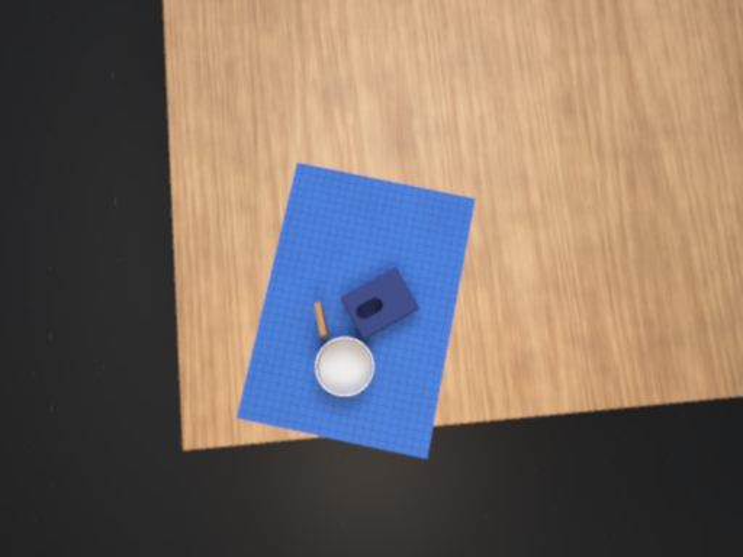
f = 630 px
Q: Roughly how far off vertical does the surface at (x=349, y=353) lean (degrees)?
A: 90
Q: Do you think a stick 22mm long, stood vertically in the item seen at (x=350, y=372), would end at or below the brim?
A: Yes
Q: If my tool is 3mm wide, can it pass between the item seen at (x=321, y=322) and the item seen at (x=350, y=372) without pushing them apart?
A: Yes
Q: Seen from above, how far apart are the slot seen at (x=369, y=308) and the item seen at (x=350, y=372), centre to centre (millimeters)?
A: 82
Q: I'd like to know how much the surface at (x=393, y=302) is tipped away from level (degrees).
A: 0
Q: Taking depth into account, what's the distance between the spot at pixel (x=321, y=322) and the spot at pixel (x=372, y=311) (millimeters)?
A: 91
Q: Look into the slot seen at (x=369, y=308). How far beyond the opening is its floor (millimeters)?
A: 27
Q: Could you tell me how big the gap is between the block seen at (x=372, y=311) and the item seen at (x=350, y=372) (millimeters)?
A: 6
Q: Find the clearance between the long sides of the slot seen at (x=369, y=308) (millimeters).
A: 20
